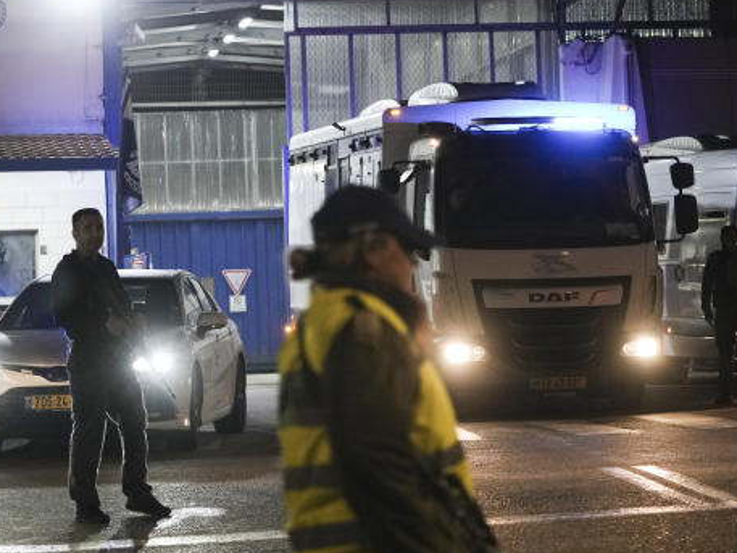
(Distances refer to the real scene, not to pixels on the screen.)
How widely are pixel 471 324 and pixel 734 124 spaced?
51.3 ft

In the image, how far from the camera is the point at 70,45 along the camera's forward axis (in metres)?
30.4

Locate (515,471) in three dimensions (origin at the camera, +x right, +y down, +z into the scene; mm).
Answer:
(1045, 1391, 14958)

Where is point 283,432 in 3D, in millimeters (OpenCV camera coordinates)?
(-195, 357, 4820)

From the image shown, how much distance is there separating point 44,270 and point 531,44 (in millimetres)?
10401

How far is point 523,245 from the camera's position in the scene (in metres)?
20.2

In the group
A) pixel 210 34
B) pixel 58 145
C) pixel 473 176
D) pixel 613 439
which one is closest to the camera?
pixel 613 439

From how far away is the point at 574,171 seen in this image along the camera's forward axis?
67.4 feet

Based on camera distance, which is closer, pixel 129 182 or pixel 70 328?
pixel 70 328

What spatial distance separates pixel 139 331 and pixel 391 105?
29.5 feet

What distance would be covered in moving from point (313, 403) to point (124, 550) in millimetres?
7243

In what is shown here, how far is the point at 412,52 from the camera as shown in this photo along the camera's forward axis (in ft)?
114

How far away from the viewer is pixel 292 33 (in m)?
33.7

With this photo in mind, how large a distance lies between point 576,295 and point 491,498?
7.04 metres

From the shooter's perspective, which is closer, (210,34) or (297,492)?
(297,492)

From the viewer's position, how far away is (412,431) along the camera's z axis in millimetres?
4630

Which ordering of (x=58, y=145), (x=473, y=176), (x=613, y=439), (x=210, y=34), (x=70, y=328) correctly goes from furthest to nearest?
(x=210, y=34), (x=58, y=145), (x=473, y=176), (x=613, y=439), (x=70, y=328)

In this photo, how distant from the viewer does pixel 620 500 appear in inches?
504

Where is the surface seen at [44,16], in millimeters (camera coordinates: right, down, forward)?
(-4617, -3702, 30345)

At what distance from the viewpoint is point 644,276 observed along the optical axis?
67.0ft

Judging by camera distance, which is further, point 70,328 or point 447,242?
point 447,242

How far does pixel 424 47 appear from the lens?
3483 centimetres

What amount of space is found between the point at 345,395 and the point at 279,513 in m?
8.66
